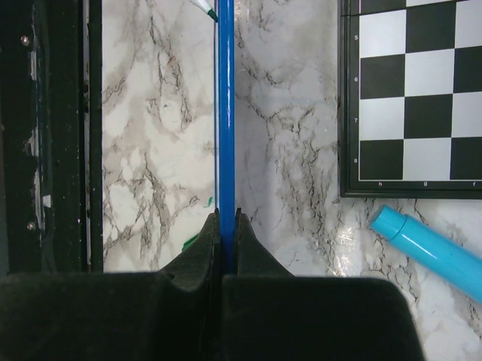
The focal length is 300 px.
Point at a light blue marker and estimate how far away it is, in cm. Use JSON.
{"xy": [429, 248], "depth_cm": 24.3}
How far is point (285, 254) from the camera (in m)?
0.308
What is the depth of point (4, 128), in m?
0.394
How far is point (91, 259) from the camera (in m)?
0.384
